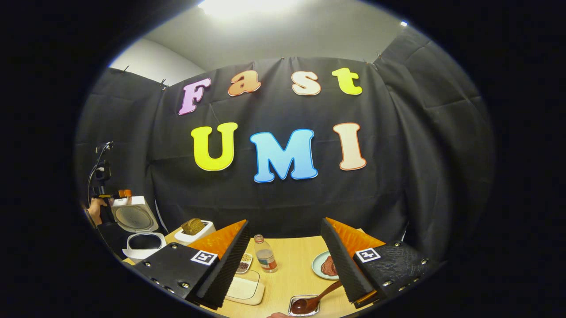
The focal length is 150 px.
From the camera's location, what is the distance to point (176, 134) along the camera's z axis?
777 millimetres

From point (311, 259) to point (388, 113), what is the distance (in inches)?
41.92

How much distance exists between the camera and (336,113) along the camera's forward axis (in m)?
0.796

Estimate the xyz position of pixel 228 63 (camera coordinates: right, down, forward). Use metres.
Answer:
(-0.903, -1.798, 1.648)

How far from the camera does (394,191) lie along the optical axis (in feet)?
2.263

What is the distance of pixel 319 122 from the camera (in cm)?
79.8

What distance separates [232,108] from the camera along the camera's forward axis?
0.820m

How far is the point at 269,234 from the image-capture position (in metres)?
0.767

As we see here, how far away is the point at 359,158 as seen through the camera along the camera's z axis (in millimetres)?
755

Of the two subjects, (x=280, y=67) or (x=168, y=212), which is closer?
(x=168, y=212)

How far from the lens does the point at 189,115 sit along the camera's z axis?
0.806 m

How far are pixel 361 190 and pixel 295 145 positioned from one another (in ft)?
1.594

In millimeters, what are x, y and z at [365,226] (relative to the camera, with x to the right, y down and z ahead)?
(504, 459, 699)

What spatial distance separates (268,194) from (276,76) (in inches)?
35.32

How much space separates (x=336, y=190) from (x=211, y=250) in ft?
2.521

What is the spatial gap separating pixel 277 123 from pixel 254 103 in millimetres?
229

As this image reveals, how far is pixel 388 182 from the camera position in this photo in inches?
27.77

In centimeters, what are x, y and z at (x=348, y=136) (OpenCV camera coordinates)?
(38.0, -17.1, 77.6)

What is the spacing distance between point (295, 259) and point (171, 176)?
948 millimetres
